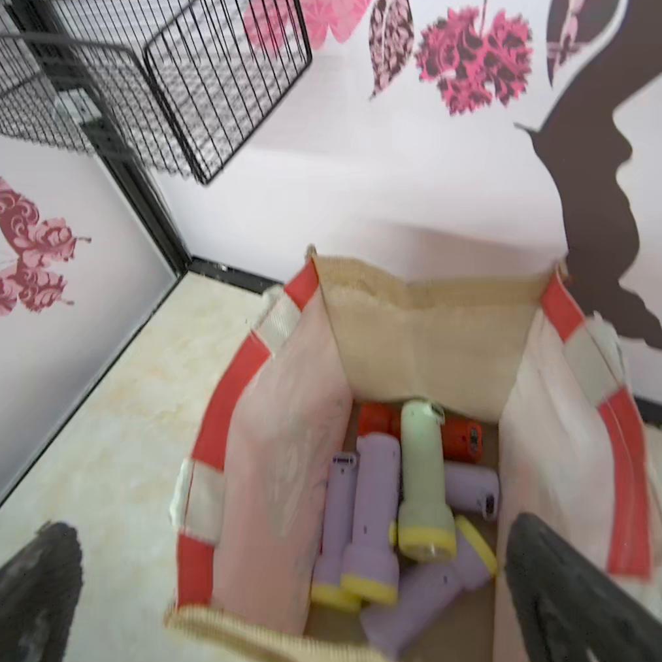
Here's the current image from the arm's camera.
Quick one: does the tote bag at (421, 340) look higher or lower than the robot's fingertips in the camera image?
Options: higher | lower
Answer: higher
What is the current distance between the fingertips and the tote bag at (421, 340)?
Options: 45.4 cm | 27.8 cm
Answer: 27.8 cm
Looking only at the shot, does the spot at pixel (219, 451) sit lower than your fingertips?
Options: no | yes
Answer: no
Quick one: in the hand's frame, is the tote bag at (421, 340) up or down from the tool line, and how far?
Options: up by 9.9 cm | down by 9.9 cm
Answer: down by 9.9 cm
